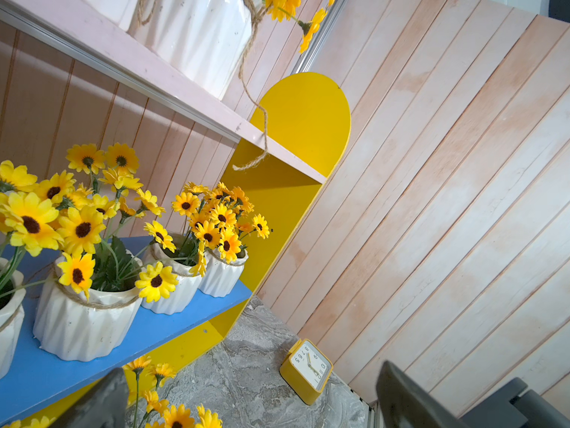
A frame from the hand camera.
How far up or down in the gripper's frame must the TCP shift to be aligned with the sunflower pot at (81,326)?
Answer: Down by 89 millimetres
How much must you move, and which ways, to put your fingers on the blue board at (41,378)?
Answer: Left by 187 millimetres, down by 122 millimetres and forward by 82 millimetres
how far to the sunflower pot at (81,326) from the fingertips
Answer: ~209 millimetres
